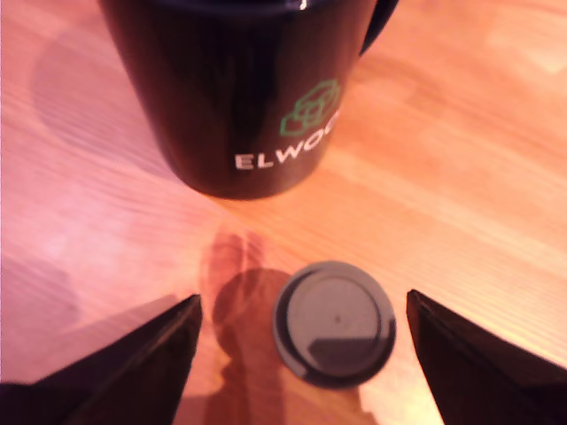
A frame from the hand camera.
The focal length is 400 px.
How much distance separates the camera from the point at (x=35, y=229), in centimetres? A rough figure will do.
15 cm
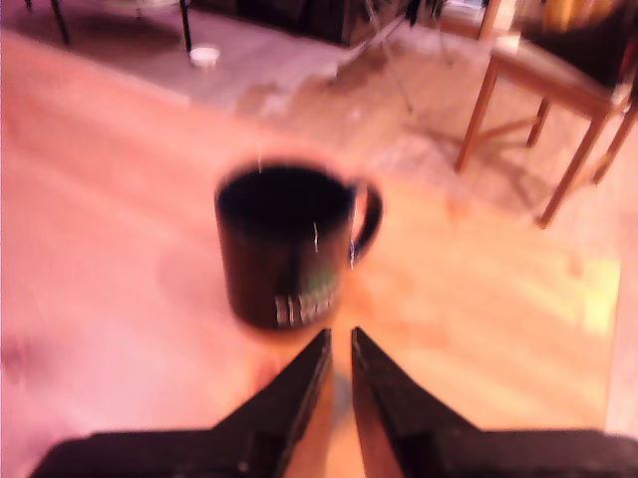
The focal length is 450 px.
How much distance separates the camera from the point at (x=412, y=342), in centimetres? A rough figure will do.
31 cm
